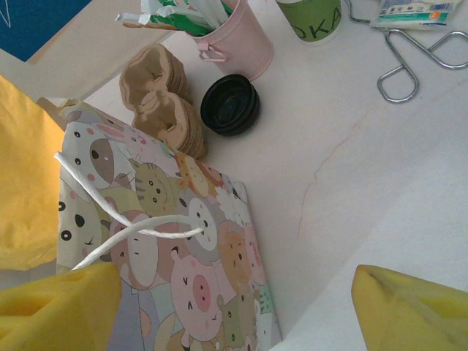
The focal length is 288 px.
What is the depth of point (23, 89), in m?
0.70
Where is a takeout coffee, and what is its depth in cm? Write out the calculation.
Pixel: (312, 18)
Opposite edges: (288, 21), (340, 21)
Apparent span = 340 − 288 = 52 px
Actual span ≈ 7.2 cm
Depth = focal length × actual span ÷ apparent span = 288 × 7.2 ÷ 52 = 39.9 cm
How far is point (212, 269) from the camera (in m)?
0.24
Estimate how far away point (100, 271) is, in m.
0.08
